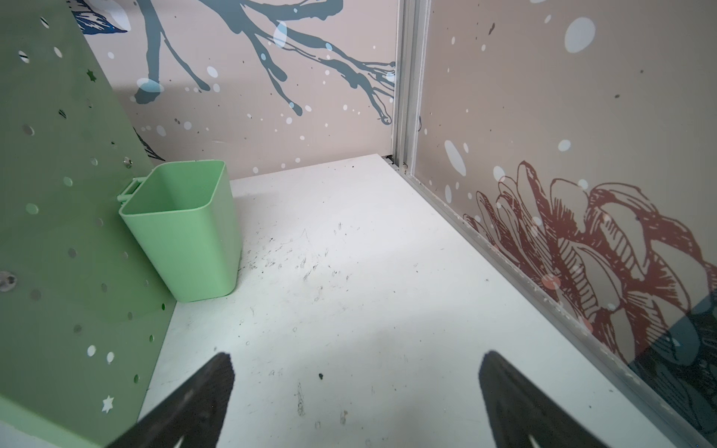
(1) Could you check which is nearer to the camera, the spot at pixel (164, 104) or the spot at pixel (280, 430)? Reply in plain English.
Solution: Between the spot at pixel (280, 430) and the spot at pixel (164, 104), the nearer to the camera turns out to be the spot at pixel (280, 430).
(2) Could you check which is nearer to the camera, the spot at pixel (135, 283) or the spot at pixel (129, 397)? Reply in plain English.
Solution: Between the spot at pixel (129, 397) and the spot at pixel (135, 283), the nearer to the camera turns out to be the spot at pixel (129, 397).
(3) Could you check which is nearer to the camera, the spot at pixel (570, 65) or the spot at pixel (355, 395)? Reply in plain English.
Solution: Between the spot at pixel (355, 395) and the spot at pixel (570, 65), the nearer to the camera turns out to be the spot at pixel (355, 395).
(4) The spot at pixel (539, 51) is how far from the camera? Reply in plain English.
Solution: The depth of the spot at pixel (539, 51) is 24.1 cm.
